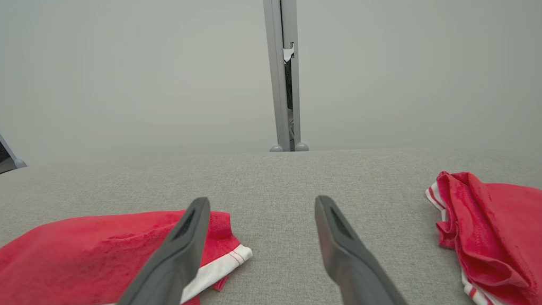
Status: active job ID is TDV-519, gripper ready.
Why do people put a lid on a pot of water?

A lid traps heat so the water boils faster.

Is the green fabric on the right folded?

The fabric there is red, not green.

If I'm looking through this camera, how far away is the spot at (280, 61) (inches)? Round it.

27 inches

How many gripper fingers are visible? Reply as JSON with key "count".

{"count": 2}

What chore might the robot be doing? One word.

Folding

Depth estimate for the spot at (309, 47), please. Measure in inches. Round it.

26 inches

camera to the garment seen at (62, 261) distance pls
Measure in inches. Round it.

8 inches

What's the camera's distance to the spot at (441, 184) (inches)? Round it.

11 inches

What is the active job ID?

It's TDV-519.

